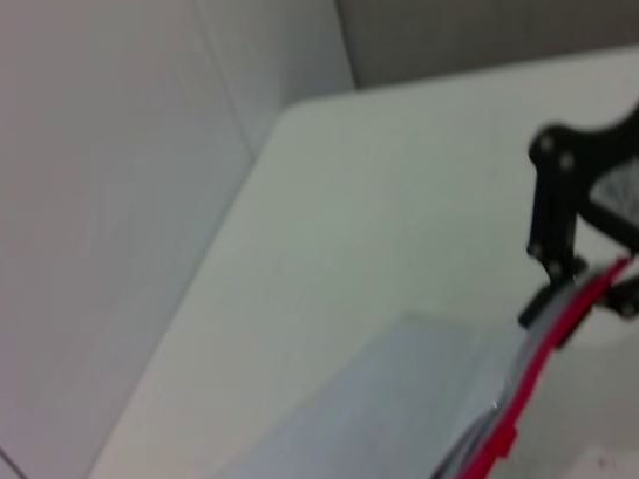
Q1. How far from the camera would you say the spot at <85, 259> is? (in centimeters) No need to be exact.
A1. Estimated at 46 centimeters.

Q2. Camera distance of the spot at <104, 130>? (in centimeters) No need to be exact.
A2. Close to 48 centimeters.

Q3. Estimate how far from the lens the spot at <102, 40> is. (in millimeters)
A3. The spot at <102, 40> sits about 474 millimeters away.

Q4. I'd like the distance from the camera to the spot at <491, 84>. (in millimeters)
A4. Maybe 677 millimeters.

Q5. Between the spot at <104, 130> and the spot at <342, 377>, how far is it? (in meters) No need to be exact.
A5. It's about 0.23 meters.

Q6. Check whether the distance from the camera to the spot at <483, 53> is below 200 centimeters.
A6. Yes.

